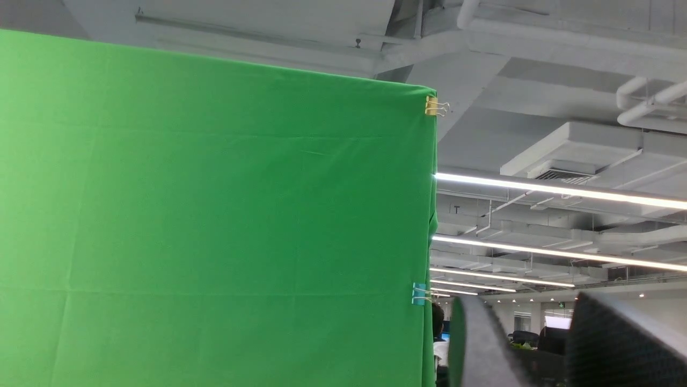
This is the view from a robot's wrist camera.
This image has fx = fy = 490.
Of the spot at <594, 86> and the bright green cloth at <215, 225>, the one sitting further away is the spot at <594, 86>.
The distance separating the bright green cloth at <215, 225> and the spot at <159, 334> is roughly 6 in.
The spot at <123, 98> has a depth from the camera of 24 in.
The scene depth at the spot at <209, 223> is 24 in.
